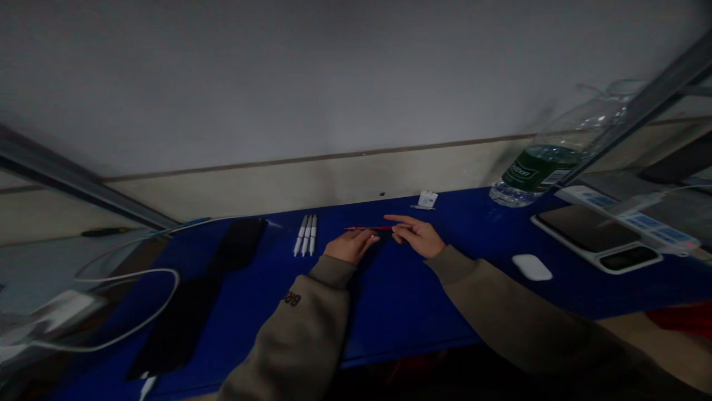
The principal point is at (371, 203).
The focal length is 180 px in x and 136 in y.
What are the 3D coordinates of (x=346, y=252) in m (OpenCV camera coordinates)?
(-0.043, 0.113, 0.314)

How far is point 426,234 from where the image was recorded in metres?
0.331

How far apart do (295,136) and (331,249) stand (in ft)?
0.999

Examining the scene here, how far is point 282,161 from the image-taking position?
1.262ft

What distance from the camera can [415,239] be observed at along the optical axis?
0.321 metres

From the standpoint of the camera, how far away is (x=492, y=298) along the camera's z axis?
0.268m

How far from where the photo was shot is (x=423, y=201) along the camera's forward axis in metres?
0.476

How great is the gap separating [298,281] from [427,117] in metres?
0.471

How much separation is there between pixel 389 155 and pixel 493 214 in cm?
37.8

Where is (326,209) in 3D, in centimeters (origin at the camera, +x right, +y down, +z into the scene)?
(-13.3, 2.5, 53.7)

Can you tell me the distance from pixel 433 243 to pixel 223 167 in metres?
0.476

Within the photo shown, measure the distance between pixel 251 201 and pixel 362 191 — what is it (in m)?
0.298

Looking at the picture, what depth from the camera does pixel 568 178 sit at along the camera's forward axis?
55.2cm

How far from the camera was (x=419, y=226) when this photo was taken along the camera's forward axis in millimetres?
341

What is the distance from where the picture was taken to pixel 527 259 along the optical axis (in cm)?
34.7

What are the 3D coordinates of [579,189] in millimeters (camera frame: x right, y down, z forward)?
(558, -49, 486)

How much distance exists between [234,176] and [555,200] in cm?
84.9

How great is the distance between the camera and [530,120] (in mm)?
381
